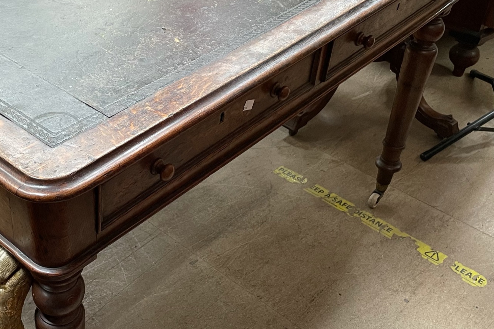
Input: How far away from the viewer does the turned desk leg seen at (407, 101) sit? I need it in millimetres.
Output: About 2408 millimetres
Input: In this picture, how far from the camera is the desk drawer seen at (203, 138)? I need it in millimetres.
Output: About 1642 millimetres
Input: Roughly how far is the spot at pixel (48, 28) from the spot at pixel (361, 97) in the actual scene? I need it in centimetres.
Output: About 169 centimetres
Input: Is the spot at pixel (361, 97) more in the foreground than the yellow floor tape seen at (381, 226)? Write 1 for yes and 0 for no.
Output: 0
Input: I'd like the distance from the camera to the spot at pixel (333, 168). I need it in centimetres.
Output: About 279 centimetres
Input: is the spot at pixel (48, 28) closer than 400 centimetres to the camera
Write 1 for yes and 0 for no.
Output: 1
